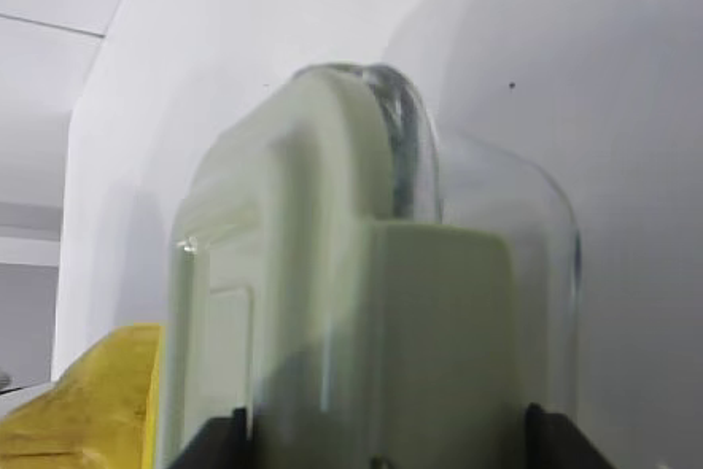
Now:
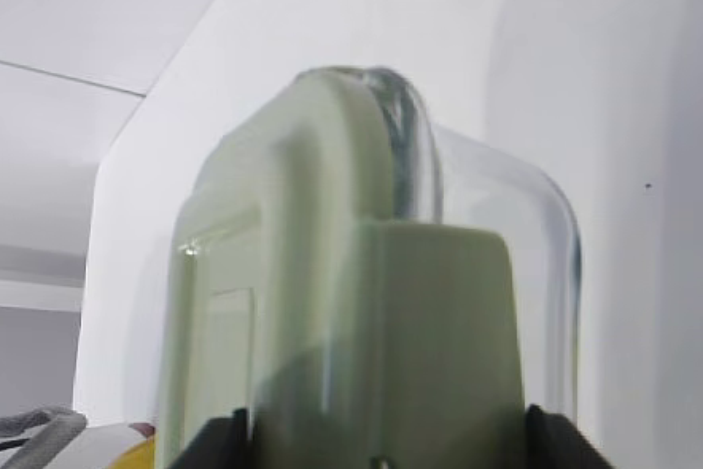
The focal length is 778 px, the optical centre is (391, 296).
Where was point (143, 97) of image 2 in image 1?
[103, 38]
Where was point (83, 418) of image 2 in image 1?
[4, 376]
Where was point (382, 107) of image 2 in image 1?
moved
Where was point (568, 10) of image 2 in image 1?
out of view
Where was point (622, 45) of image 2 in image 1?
out of view
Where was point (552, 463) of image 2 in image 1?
on the gripper
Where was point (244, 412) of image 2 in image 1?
on the gripper
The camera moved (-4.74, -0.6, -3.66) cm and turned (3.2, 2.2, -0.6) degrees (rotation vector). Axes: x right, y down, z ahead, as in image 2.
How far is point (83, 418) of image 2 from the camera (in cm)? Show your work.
Match in image 1: (4, 376)
Lens distortion: small
Corrected for the turn = (4, 376) rotated by (-3.2, -2.2, 0.6) degrees = (-38, 418)
Parallax in x = -38 − 83 = -121 px
Pixels from centre = -38 − 391 = -429 px
Depth = (focal length × move right − pixels from centre × move ahead) ÷ parallax = (778 × (-4.74) − (-429) × (-3.66)) ÷ (-121) = (-3687.72 − 1570.14) ÷ (-121) = -5257.86 ÷ (-121) = 43.5 cm
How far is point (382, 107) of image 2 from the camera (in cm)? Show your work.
Match in image 1: it moved, so can't triangulate
Depth by eye ≈ 11.6 cm
